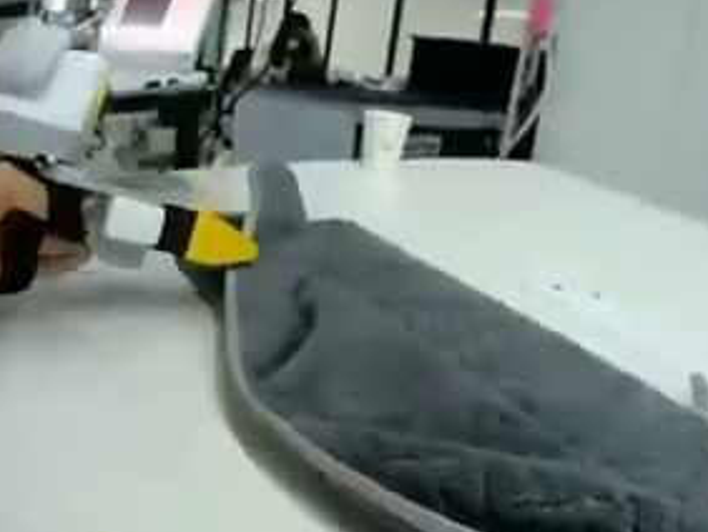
The spot at <598, 490> and the spot at <219, 43>: how much farther off is the second one? -> 637 cm.
Assess if the spot at <64, 304> is at a larger distance from the camera than the spot at <18, 435>. -> Yes.
Tell me if the spot at <500, 3> is farther away than the spot at <222, 392>. -> Yes.
The spot at <61, 104> is how far from the camera? -> 24 cm.
Length of the straight line joining the spot at <219, 43> and the spot at <598, 490>? -> 730 cm.
What's the spatial distance between the spot at <18, 435> and the spot at <61, 104>? -> 17 cm.
In three-dimensional space, how far apart are the spot at <500, 3> and the spot at <222, 392>? -> 403 cm.
